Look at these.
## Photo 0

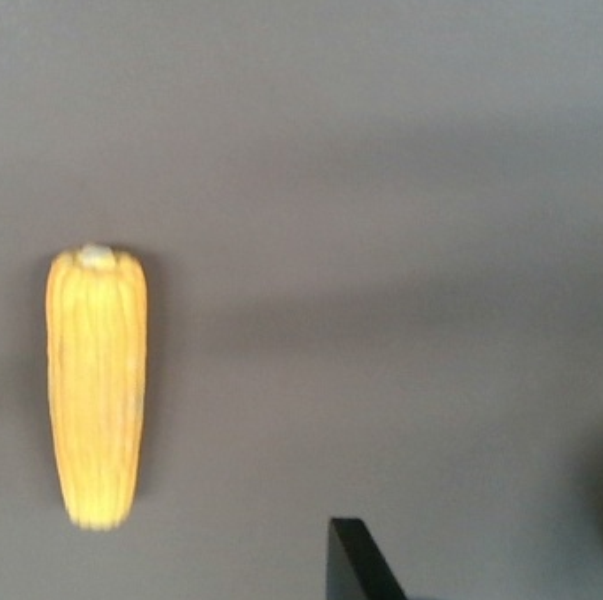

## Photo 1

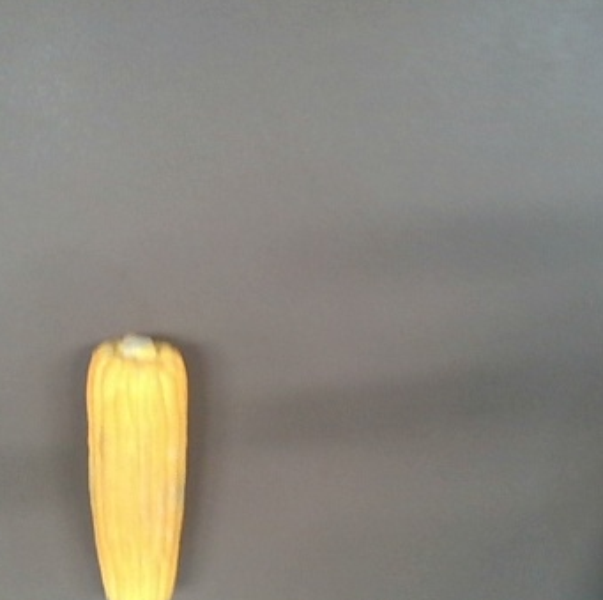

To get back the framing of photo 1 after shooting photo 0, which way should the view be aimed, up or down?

up

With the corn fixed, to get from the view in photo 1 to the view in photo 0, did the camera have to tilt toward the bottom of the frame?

yes

